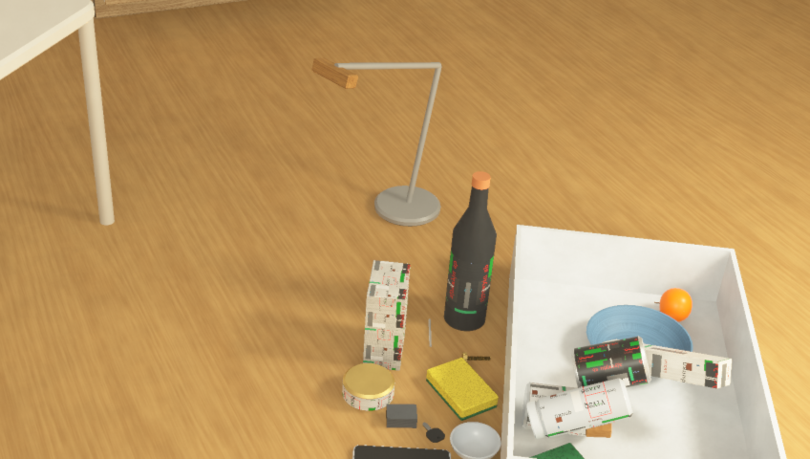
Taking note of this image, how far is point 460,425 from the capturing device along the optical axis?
67.39 inches

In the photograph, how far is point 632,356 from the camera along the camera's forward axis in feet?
5.425

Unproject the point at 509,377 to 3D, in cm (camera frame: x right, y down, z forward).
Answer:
(16.3, 22.9, 169.3)

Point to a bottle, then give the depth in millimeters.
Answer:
[471, 261], 1859 millimeters

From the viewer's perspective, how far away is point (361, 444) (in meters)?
1.699

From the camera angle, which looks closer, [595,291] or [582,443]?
[582,443]

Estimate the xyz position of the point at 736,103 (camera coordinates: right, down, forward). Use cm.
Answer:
(84.3, -31.9, 276.6)

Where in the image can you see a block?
(401, 416)

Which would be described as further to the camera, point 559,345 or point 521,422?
point 559,345

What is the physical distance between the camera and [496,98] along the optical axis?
2.705 metres

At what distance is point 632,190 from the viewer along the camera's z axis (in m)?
2.382

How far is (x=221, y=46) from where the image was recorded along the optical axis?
285.6 centimetres

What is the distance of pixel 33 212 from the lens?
2168mm

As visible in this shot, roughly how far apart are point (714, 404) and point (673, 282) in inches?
11.63

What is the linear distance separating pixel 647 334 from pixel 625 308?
60 mm

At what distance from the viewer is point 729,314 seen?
1949 millimetres

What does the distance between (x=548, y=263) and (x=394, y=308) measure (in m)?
0.408

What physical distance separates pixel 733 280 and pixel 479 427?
56.9 centimetres

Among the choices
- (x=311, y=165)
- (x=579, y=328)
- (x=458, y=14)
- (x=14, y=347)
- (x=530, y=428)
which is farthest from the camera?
(x=458, y=14)
